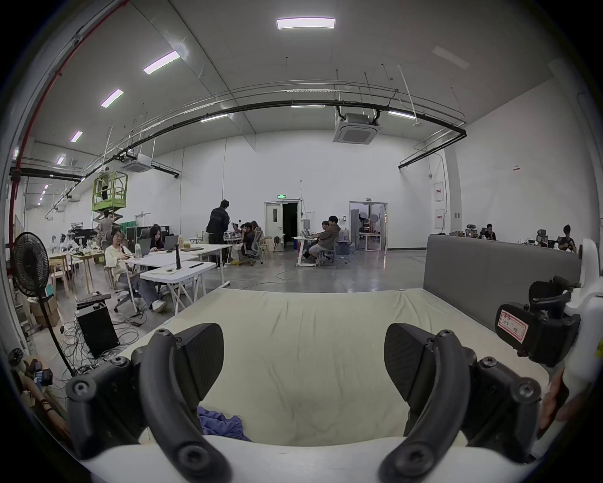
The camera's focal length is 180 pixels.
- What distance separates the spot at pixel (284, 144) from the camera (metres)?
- approximately 6.980 m
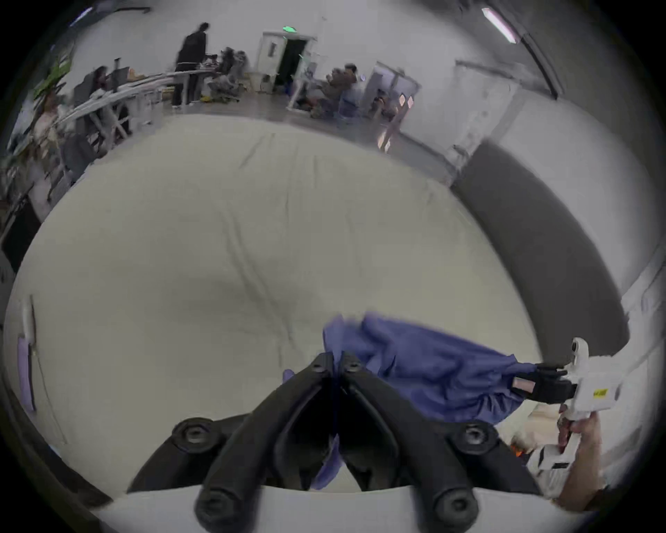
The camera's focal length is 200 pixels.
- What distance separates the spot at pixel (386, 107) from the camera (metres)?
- approximately 5.024 m
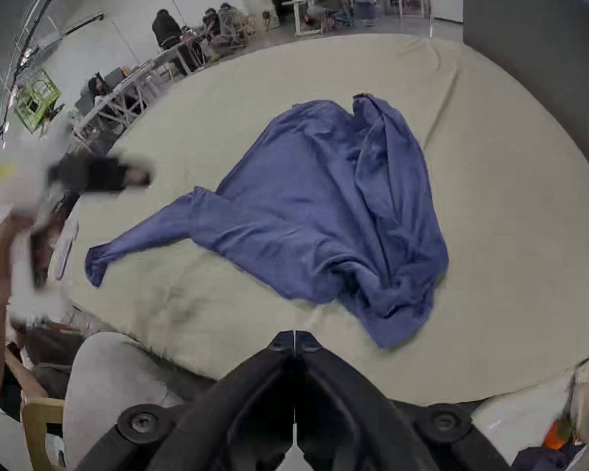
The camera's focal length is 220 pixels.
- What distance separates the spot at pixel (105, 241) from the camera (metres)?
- approximately 0.440 m
